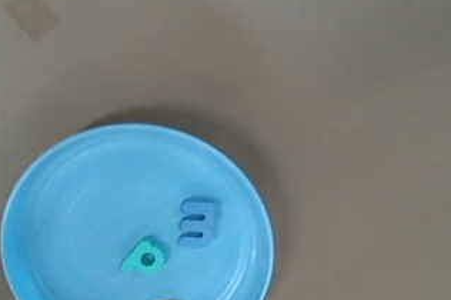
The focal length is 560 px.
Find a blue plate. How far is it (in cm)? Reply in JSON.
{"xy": [132, 219], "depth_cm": 41.1}
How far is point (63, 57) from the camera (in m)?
0.37
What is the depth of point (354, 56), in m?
0.36
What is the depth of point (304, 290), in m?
0.43
